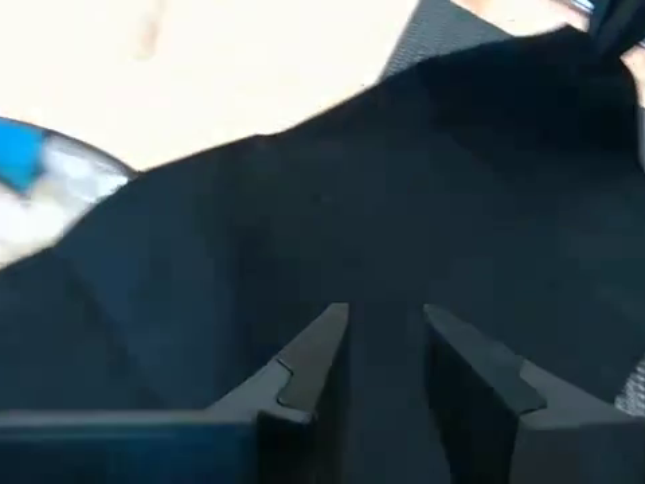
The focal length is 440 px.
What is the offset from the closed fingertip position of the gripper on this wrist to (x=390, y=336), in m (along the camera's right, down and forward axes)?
(0.017, 0.026, 0.101)

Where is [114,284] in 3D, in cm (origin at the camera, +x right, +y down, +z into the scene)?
(-8.6, 1.8, 18.5)

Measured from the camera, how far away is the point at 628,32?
21.9 centimetres

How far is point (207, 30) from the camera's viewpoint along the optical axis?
0.919 ft

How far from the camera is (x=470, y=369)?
7.2 cm

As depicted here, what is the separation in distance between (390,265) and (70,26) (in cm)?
22.5

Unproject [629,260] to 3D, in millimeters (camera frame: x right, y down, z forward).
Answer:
(205, 12, 278)

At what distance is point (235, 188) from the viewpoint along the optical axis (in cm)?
22.4

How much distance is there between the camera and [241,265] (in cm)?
20.6

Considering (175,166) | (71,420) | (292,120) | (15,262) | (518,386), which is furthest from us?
(292,120)

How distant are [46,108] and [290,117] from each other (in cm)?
12.6

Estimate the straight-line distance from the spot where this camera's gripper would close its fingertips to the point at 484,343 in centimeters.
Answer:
3.2

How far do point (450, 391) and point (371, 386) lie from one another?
119mm

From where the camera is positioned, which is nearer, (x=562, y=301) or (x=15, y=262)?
(x=15, y=262)

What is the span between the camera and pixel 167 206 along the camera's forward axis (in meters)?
0.209

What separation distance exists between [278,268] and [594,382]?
18.2 cm

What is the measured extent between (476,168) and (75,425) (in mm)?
280

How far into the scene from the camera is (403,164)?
26.5cm

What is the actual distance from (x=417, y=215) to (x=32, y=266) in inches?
7.35

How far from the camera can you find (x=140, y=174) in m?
0.215

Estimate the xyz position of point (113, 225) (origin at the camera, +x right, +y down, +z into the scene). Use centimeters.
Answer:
(-9.2, -0.7, 19.6)

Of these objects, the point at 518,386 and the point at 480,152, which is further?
the point at 480,152

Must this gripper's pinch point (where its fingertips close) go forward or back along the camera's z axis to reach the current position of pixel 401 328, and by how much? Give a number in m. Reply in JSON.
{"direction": "forward", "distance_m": 0.104}

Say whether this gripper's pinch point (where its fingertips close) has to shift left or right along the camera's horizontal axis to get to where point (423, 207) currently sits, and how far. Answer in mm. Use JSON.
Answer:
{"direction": "right", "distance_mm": 44}

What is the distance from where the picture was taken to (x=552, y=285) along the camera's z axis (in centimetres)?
25.0

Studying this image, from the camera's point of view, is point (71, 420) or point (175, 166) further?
point (175, 166)

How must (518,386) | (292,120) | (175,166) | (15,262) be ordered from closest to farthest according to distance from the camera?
(518,386) < (15,262) < (175,166) < (292,120)
